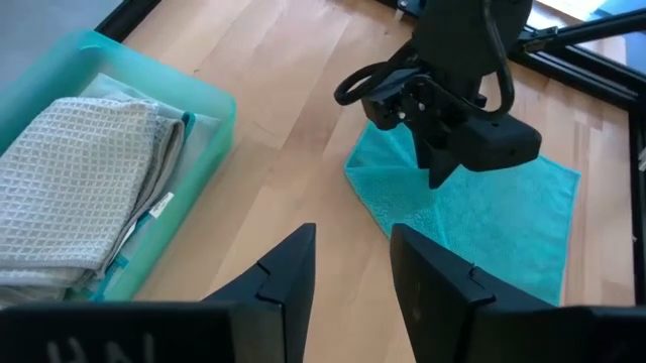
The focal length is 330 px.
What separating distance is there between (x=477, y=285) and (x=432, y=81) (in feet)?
0.806

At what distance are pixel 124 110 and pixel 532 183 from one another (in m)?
0.487

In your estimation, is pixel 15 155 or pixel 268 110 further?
pixel 268 110

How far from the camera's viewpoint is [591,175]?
0.460m

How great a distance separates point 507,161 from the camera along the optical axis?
25.6cm

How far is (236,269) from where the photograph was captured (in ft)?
1.084

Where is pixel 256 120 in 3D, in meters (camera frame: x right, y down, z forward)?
(-0.084, -0.078, 0.398)

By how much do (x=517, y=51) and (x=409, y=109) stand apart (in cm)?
34.7

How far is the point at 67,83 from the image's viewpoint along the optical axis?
1.087ft

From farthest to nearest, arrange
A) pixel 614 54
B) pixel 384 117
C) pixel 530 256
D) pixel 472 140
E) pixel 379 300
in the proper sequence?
pixel 614 54 > pixel 530 256 > pixel 379 300 > pixel 384 117 > pixel 472 140

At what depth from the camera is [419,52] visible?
27.0 centimetres

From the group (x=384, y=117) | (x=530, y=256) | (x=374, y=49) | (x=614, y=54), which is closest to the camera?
(x=384, y=117)

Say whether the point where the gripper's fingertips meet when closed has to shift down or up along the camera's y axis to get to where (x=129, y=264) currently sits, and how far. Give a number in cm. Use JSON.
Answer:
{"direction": "down", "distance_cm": 4.6}

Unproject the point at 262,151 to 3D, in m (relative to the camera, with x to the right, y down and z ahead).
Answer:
(-0.074, -0.039, 0.385)

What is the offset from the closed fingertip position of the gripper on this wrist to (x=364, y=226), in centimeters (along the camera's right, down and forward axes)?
(3.4, 2.8, 26.2)

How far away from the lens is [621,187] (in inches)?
18.15

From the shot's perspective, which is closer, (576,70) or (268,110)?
(268,110)

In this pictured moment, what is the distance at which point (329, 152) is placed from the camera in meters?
0.400

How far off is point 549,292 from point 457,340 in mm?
404

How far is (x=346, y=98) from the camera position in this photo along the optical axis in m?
0.310

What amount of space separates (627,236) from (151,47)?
2.194ft

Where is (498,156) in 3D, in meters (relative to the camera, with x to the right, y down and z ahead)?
(0.133, -0.022, 0.252)

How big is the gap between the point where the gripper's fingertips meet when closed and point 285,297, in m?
0.053

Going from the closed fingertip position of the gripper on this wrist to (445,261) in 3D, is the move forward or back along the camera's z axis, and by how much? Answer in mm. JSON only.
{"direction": "back", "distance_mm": 33}

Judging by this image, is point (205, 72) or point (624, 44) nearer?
point (205, 72)

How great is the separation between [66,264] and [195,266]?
0.104m

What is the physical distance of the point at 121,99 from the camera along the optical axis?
0.346 metres
